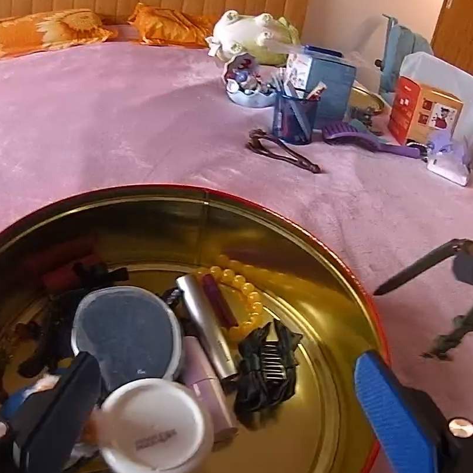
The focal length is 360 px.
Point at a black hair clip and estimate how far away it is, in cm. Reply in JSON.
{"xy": [268, 363], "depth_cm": 23.5}
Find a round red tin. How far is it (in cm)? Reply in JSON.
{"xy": [347, 282], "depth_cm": 23.1}
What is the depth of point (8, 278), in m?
0.228
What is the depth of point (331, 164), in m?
0.586
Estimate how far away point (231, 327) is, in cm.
27.6
